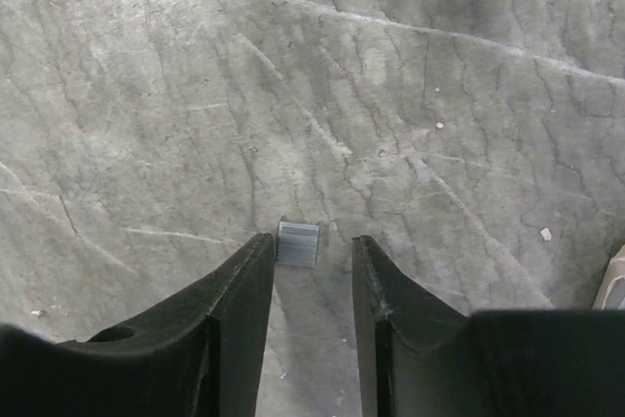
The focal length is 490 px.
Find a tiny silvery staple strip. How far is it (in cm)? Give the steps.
Position in the image: (296, 242)
Endpoints: (295, 265), (300, 223)
Size in the image = sqrt((300 - 295)^2 + (265 - 223)^2) = 42 px
Actual size: about 1.4 cm
Depth = focal length * actual size / size in the image = 490 * 1.4 / 42 = 16.3 cm
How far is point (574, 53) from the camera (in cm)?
13.6
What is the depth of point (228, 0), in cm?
13.6
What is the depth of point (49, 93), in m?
0.145
